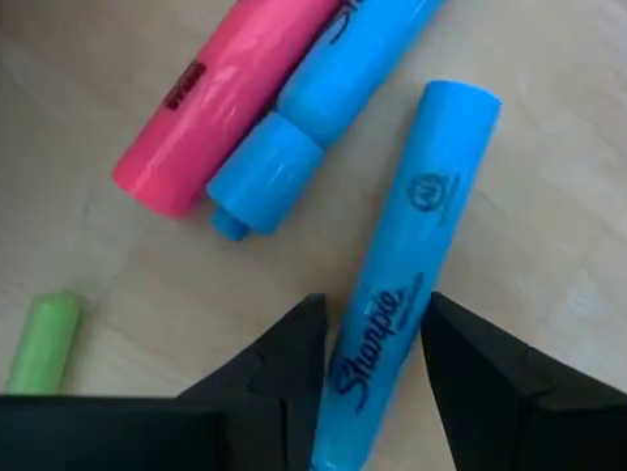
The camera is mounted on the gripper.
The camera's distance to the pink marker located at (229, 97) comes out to 9.2 centimetres.
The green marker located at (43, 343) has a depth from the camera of 10.5 centimetres.
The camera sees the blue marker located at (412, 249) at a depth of 9.1 centimetres.
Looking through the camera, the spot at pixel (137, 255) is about 10.8 centimetres away.
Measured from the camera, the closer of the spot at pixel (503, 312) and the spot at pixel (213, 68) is the spot at pixel (213, 68).
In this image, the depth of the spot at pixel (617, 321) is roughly 11.3 centimetres.
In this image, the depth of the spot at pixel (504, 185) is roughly 10.9 centimetres.
